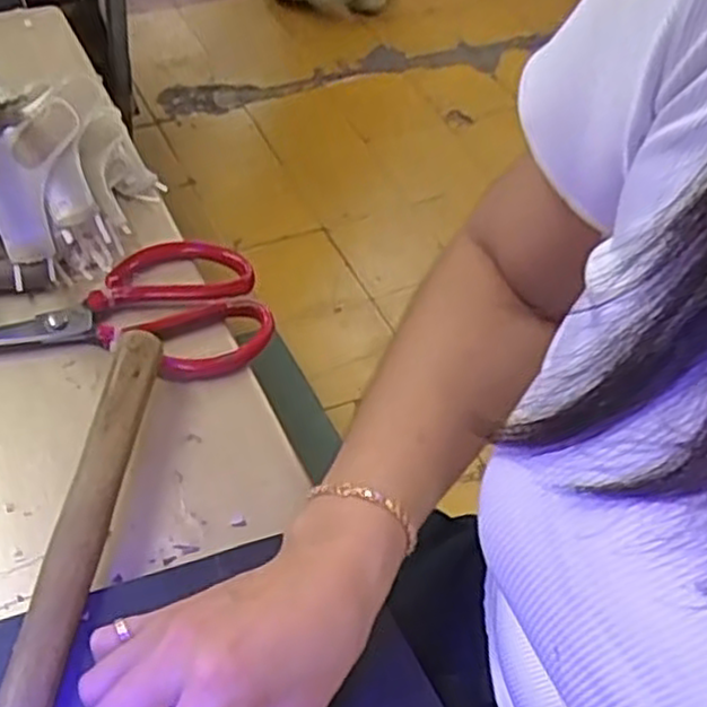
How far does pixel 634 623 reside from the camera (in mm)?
236

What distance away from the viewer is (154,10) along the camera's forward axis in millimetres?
1969

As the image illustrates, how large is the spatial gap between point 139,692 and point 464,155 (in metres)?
1.644

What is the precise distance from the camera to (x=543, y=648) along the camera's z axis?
10.72 inches

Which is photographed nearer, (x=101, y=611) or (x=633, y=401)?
(x=633, y=401)

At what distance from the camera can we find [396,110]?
6.142 ft

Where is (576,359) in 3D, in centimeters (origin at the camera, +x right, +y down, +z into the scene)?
(6.6, 0.4, 26.6)

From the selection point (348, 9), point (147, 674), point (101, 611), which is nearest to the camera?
point (147, 674)

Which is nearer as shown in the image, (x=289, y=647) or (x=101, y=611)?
(x=289, y=647)

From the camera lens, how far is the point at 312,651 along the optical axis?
0.298m

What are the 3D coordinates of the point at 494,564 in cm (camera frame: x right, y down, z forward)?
(5.0, 7.8, 29.8)

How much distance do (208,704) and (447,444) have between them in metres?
0.169

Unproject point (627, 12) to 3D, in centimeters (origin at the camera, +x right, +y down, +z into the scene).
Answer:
(8.1, -10.2, 29.3)

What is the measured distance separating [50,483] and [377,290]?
1.206 meters

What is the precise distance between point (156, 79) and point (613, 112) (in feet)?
5.421

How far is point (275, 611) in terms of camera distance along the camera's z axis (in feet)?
0.984

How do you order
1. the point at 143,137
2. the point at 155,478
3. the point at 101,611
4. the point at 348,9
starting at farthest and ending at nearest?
the point at 348,9 → the point at 143,137 → the point at 155,478 → the point at 101,611

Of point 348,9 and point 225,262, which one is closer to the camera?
point 225,262

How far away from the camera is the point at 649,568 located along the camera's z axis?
232 mm

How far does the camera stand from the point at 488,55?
209.7 cm

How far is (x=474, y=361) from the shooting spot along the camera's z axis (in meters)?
0.403

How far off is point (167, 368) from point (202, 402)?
28 mm
